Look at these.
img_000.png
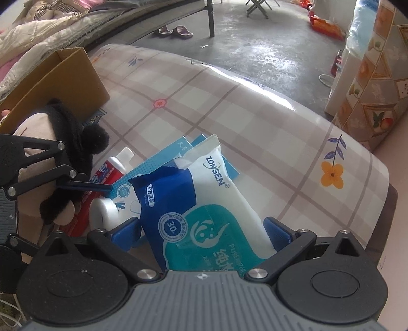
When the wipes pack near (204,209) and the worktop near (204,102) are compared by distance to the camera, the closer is the wipes pack.
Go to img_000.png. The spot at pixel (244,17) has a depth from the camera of 137.7 centimeters.
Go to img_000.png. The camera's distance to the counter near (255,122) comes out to 21.7 centimeters.
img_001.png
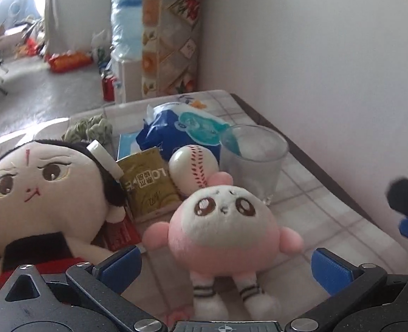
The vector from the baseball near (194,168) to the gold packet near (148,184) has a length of 5.1 centimeters.
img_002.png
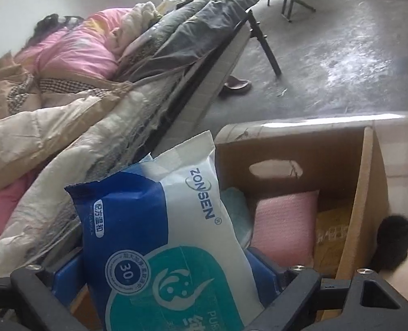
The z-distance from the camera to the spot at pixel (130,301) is 10.6 centimeters.
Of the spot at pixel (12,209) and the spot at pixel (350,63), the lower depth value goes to the spot at pixel (12,209).
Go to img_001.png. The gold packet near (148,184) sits 27.3 centimeters from the camera.
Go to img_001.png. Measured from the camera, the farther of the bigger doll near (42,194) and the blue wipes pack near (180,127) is the blue wipes pack.
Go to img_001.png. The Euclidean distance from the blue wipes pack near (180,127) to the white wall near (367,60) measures 35.6 centimeters.
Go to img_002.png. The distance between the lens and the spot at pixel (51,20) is 160.5 centimeters.
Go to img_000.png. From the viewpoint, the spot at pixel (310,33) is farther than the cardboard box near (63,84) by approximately 98.1 centimeters.
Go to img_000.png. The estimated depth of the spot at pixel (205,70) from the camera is 28.2 centimeters.
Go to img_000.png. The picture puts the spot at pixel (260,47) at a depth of 105.2 centimeters.
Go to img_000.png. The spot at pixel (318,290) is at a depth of 4.3 centimeters.
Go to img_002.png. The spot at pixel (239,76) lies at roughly 167.7 centimeters from the camera.
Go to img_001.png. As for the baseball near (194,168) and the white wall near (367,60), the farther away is the white wall.
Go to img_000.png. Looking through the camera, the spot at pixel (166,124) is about 23.9 centimeters away.
